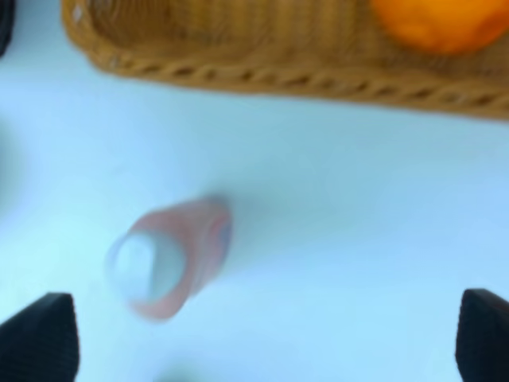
* **the light tan basket located at [312, 48] horizontal side vs hand:** Right
* **tool-frame planar TCP move to the orange located at [444, 27]:** Right: 7.9 cm and up: 6.1 cm
* **fingertip approach distance the pink bottle located at [170, 254]:** 6.6 cm
* **forward distance from fingertips along the gripper's pointing direction to the orange located at [444, 27]:** 12.4 cm
* **the pink bottle located at [170, 254] left/right from fingers:** Left: 3.7 cm
